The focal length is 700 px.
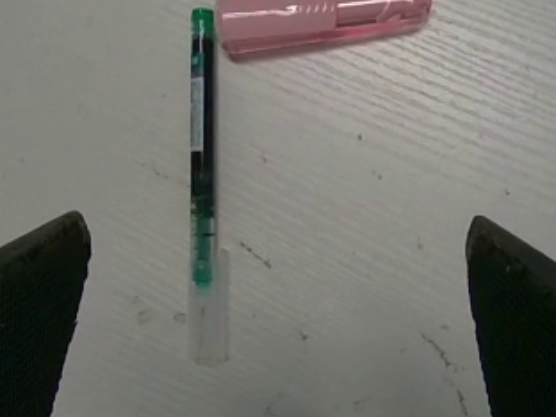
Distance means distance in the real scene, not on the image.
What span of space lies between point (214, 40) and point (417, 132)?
92mm

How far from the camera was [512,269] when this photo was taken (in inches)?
4.60

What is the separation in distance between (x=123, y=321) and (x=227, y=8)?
0.135 m

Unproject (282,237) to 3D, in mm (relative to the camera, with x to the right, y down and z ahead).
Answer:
(2, 11, 283)

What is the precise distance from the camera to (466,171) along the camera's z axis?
271mm

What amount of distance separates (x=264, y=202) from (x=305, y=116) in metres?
0.038

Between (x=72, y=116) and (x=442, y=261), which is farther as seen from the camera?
(x=72, y=116)

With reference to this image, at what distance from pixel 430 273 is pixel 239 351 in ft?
0.270

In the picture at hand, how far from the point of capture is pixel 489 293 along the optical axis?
0.429ft

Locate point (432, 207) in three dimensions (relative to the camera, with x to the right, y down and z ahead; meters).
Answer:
(0.061, -0.001, 0.273)

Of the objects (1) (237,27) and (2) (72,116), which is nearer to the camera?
(1) (237,27)

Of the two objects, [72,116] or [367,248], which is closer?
[367,248]

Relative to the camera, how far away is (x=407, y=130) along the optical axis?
0.274 metres

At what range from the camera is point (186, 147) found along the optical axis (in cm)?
29.0

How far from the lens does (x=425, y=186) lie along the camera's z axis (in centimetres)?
27.3

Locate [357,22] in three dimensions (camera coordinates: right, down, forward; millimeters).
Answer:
(31, -74, 271)

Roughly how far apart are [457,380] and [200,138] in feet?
0.453

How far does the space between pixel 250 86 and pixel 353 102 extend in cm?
4.3

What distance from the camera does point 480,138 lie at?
27.0cm

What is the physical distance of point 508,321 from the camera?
0.388 feet

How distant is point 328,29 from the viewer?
270mm
